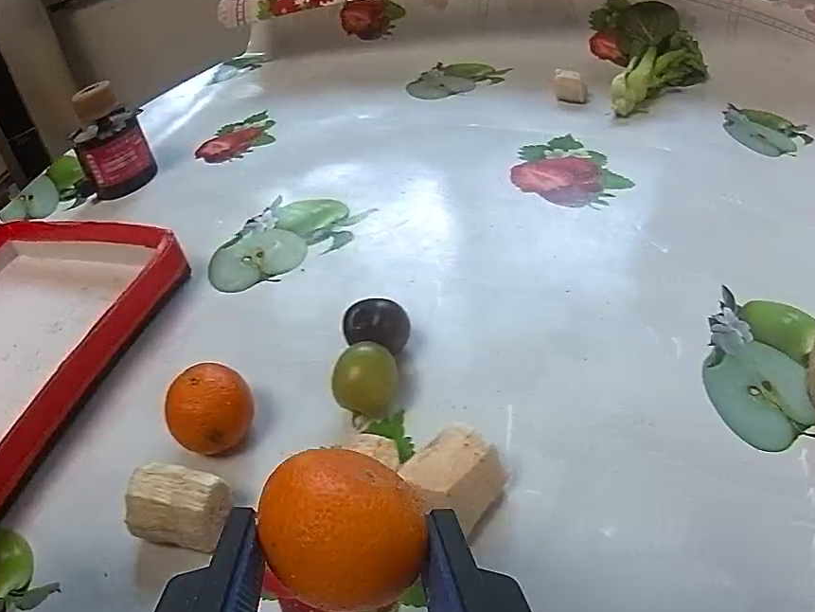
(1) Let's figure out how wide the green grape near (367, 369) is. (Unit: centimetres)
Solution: Somewhere near 2.4 cm.
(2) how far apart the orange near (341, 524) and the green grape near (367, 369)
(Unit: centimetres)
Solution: Around 11.3 cm.
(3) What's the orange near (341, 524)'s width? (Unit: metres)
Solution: 0.033 m, roughly.
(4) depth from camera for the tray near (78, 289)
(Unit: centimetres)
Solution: The camera is 34.1 cm from the tray near (78, 289).
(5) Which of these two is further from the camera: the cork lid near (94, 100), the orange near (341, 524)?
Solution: The more distant is the cork lid.
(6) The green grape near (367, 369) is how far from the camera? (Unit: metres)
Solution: Around 0.216 m.
